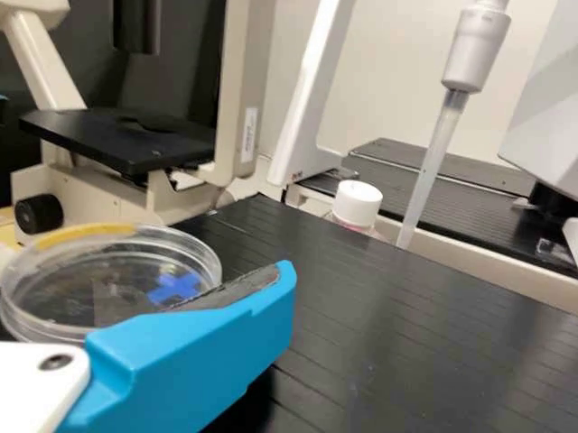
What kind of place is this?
It looks like a laboratory, with a microscope and a black work surface.
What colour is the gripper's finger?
The gripper's finger is bright blue with a dark grey pad.
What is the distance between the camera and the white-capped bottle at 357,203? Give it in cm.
35.5 centimeters.
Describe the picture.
A blue gripper finger is next to a clear round dish on a black ridged surface, with a microscope, a white-capped bottle and a pipette behind it.
